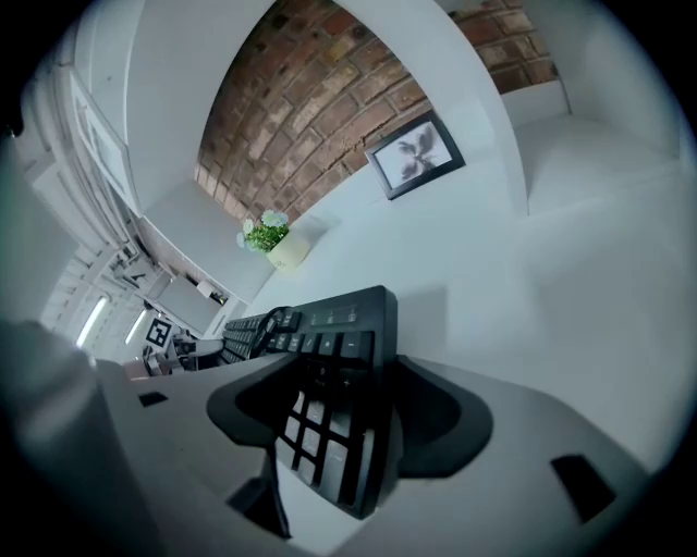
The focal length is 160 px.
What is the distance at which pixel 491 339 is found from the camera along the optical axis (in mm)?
87

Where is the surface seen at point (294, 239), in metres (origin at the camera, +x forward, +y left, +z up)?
(0.419, 0.144, 0.093)

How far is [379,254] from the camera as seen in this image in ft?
0.77

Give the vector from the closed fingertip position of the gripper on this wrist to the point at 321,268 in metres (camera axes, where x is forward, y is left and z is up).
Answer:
(0.223, 0.048, 0.067)

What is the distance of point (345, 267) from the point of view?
27.5 cm

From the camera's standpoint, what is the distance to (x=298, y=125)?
12.77 inches

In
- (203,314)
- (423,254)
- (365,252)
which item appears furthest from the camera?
(203,314)

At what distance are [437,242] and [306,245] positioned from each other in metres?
0.35

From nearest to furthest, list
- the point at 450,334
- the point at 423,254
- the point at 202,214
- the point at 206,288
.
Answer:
the point at 450,334 < the point at 423,254 < the point at 202,214 < the point at 206,288

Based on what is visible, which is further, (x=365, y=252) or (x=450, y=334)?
(x=365, y=252)

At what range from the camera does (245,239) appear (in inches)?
13.73

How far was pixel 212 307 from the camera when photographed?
189.8 cm

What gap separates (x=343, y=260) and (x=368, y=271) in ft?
0.25

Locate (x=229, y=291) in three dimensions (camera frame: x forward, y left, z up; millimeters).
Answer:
(496, 413, -56)

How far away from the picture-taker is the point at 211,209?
19.15 inches

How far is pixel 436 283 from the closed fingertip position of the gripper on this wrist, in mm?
108

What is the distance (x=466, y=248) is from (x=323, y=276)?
0.757ft

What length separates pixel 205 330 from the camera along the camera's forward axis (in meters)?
1.72

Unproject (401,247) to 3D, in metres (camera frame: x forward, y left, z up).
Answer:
(0.211, -0.070, 0.037)

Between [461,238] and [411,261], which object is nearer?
[461,238]

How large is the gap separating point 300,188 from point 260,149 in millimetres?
175

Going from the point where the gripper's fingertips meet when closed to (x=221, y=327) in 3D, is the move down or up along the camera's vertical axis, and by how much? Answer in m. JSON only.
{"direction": "down", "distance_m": 0.269}

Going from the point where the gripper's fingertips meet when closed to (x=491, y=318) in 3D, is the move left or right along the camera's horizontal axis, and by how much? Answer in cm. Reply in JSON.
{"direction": "right", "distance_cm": 11.0}

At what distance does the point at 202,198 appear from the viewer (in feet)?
1.51

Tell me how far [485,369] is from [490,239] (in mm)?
116

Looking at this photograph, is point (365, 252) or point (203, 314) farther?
point (203, 314)

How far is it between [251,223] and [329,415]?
1.410ft
